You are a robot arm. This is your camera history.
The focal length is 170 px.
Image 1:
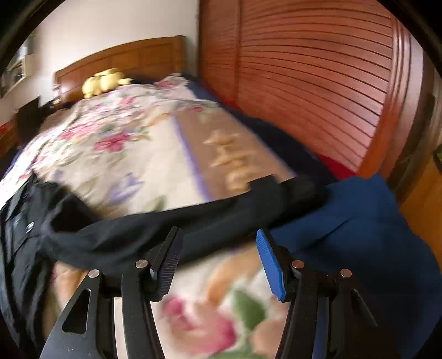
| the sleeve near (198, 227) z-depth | 192 millimetres |
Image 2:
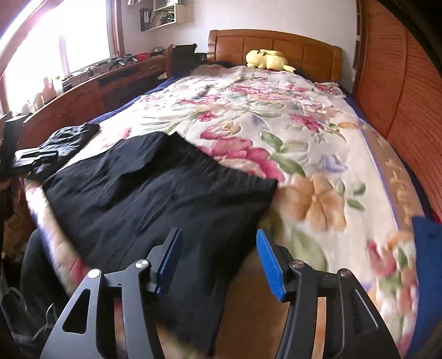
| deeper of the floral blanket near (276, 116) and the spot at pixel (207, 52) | the spot at pixel (207, 52) |
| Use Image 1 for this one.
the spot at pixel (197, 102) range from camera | 453 millimetres |
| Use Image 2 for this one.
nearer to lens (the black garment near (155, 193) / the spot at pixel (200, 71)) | the black garment near (155, 193) |
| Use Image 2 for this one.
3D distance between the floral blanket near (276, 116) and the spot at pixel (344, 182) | 409 millimetres |
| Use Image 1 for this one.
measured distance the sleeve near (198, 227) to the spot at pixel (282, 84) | 384 millimetres |
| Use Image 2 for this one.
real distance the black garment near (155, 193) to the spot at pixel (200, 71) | 1527 millimetres |
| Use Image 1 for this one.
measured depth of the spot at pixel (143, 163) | 309 millimetres |
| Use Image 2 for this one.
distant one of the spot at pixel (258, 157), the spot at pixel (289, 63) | the spot at pixel (289, 63) |
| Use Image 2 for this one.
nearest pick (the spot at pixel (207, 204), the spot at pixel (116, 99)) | the spot at pixel (207, 204) |
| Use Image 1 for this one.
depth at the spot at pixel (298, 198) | 175 millimetres |
